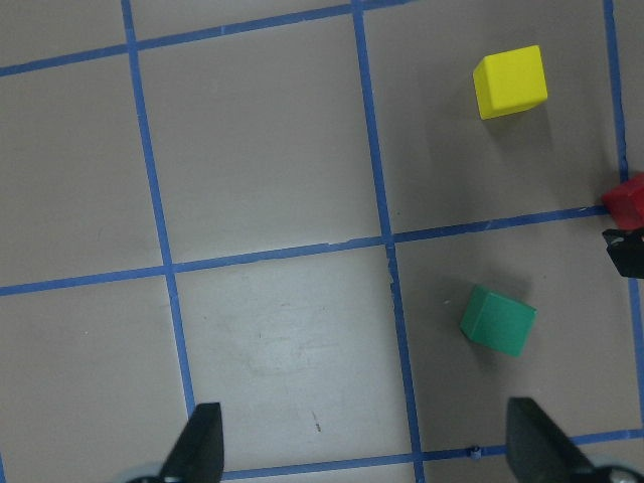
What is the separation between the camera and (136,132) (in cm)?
49.8

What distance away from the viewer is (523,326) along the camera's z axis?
44.0cm

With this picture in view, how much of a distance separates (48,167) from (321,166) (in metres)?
0.30

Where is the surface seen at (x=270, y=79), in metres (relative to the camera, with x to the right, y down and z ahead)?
(-0.058, -0.167, 0.483)

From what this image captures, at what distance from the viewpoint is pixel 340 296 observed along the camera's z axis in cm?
49.6

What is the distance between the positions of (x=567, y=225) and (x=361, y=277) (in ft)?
0.71

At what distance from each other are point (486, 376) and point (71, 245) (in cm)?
47.1

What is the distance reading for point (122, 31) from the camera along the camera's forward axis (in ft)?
1.61

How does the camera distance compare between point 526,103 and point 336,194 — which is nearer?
point 526,103

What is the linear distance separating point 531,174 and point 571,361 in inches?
7.83

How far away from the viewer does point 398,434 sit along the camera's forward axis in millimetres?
503

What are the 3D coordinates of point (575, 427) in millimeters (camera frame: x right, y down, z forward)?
(262, 196, 488)

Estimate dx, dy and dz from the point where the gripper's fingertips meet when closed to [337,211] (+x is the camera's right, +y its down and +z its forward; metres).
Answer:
(0.000, -0.089, 0.328)

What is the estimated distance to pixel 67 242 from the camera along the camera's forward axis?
20.18 inches

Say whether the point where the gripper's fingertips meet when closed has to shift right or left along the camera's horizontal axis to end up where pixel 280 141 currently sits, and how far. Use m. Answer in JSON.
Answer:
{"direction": "left", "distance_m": 0.060}

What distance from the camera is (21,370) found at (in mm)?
528

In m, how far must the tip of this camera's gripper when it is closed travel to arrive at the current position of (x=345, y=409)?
0.37

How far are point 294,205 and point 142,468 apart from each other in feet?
1.13

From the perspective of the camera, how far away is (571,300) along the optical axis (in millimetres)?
479

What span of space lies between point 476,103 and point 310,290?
25.7cm

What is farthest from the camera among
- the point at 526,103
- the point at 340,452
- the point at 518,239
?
the point at 340,452

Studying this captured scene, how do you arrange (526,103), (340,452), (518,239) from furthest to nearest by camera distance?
1. (340,452)
2. (518,239)
3. (526,103)

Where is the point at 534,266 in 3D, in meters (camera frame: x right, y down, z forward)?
(0.214, 0.026, 0.479)

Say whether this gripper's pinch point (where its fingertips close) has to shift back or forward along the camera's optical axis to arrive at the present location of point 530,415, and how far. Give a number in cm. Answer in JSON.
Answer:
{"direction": "back", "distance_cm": 2.9}

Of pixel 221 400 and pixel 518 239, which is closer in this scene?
pixel 518 239

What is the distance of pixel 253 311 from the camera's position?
50.4 cm
